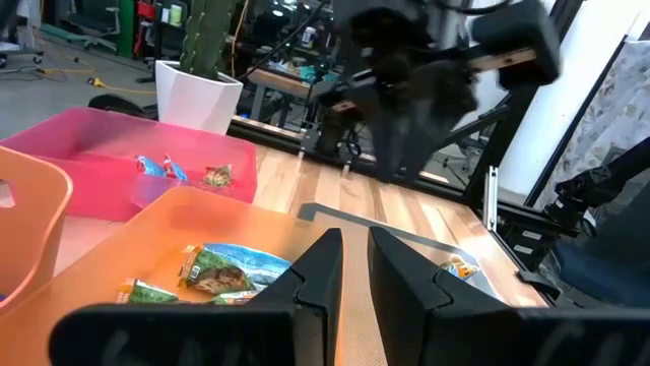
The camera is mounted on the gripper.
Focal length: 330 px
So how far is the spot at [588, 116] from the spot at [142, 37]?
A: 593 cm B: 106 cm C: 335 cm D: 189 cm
A: 593 cm
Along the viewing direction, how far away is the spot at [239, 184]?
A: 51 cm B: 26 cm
A: 51 cm
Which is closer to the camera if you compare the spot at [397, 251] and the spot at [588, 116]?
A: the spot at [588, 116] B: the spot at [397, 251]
B: the spot at [397, 251]
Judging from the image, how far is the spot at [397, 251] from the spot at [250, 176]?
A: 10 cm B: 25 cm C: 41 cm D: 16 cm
C: 41 cm
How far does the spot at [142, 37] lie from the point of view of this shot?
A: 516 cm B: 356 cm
A: 516 cm
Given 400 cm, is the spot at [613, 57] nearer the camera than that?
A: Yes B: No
A: Yes
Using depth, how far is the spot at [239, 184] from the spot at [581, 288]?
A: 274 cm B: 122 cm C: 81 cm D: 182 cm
D: 182 cm
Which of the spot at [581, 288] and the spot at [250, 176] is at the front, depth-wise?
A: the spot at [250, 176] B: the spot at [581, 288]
A: the spot at [250, 176]
